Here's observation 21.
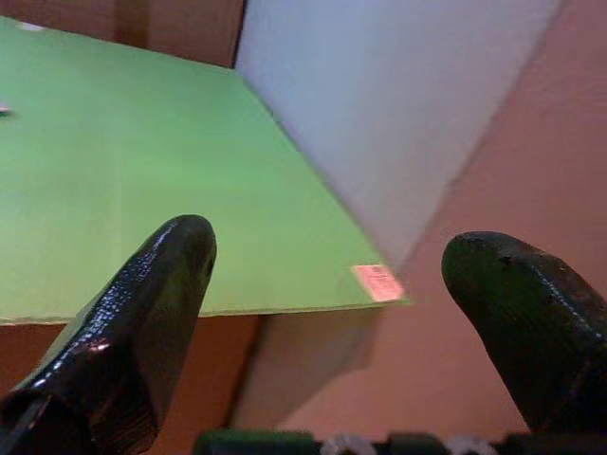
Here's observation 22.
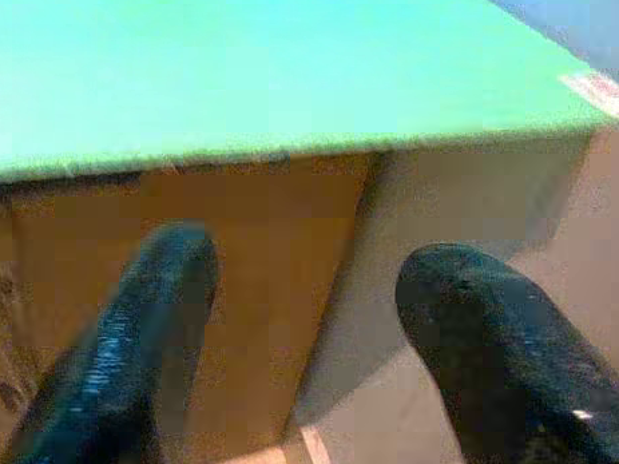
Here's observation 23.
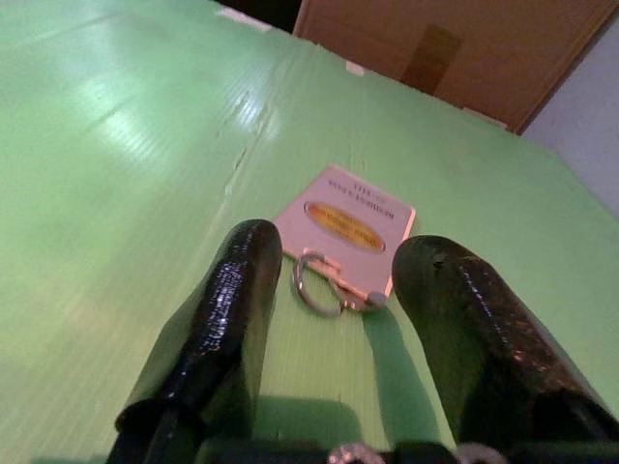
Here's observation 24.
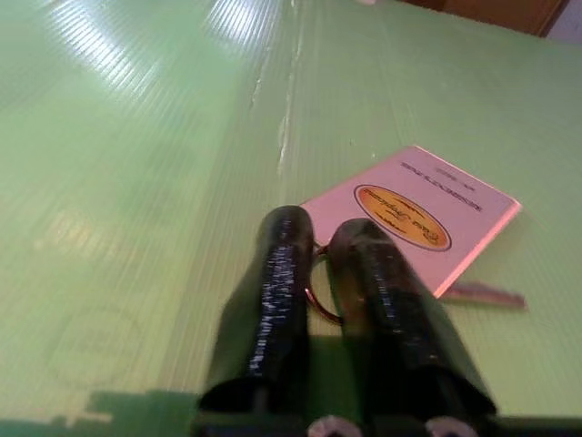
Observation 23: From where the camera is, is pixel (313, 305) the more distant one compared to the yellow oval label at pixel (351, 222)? no
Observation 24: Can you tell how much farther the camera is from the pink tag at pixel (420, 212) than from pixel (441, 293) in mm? 25 mm
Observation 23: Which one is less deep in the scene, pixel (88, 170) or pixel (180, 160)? pixel (88, 170)
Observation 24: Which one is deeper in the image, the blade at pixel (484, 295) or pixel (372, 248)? the blade at pixel (484, 295)
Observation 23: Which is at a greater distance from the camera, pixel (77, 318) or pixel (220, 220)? pixel (220, 220)
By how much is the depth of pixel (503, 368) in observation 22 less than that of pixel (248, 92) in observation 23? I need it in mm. 202 mm
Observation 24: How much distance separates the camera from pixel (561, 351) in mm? 105 mm
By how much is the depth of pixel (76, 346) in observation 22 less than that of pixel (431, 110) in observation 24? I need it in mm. 154 mm
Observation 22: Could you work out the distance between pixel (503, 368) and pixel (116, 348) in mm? 47 mm
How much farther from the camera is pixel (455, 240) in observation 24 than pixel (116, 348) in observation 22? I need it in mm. 62 mm
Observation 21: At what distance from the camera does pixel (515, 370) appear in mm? 76 mm
